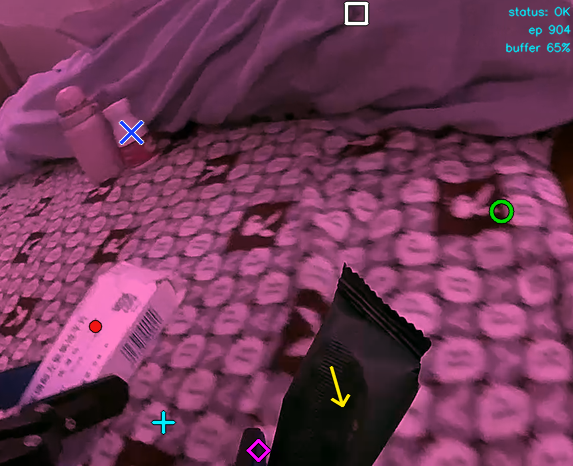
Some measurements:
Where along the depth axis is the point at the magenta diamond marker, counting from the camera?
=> 10 cm
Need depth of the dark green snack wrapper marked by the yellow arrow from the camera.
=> 9 cm
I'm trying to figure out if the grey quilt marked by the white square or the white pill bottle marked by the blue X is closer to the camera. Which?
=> The grey quilt
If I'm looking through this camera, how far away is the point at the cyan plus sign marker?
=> 22 cm
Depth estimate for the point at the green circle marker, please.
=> 24 cm
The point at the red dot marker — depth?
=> 18 cm
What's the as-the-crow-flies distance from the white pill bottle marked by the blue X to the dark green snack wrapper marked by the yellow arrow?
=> 55 cm
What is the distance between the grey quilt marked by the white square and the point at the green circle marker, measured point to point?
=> 20 cm
